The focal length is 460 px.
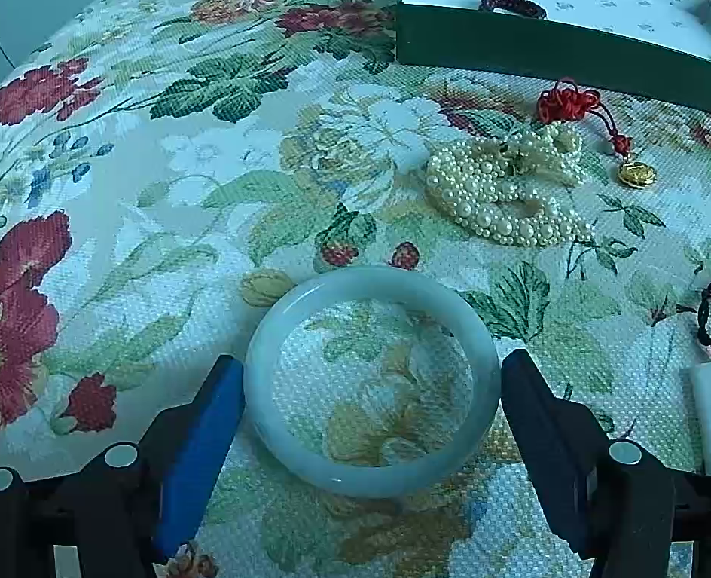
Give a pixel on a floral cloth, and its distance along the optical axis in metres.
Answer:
(83, 224), 0.172 metres

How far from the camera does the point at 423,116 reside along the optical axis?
0.658 ft

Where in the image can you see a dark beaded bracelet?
[512,3]

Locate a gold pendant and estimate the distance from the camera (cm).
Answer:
(637, 175), 17.2 cm

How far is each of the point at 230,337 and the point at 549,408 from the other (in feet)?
0.316

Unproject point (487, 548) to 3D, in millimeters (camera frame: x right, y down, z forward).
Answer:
(34, 69, 105)

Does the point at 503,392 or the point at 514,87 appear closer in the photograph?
the point at 503,392

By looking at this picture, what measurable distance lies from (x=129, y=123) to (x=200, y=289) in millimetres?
121

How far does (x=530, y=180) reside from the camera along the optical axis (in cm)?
17.5

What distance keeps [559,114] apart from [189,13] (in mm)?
271

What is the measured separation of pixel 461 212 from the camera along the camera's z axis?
0.162 metres

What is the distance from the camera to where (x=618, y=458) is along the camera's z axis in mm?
70

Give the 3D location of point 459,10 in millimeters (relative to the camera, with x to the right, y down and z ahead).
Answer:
(50, -136, 193)

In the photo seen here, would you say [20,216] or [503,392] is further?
[20,216]

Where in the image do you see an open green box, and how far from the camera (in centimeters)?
[595, 58], 20.1 centimeters

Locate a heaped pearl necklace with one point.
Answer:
(508, 194)

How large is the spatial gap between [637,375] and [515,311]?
0.048m

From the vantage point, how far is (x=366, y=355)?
138 millimetres

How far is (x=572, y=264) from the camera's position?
0.154 meters

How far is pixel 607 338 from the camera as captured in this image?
137 mm

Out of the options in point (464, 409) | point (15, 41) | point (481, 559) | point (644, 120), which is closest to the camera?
point (481, 559)

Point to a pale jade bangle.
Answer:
(373, 382)

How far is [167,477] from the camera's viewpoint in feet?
0.237
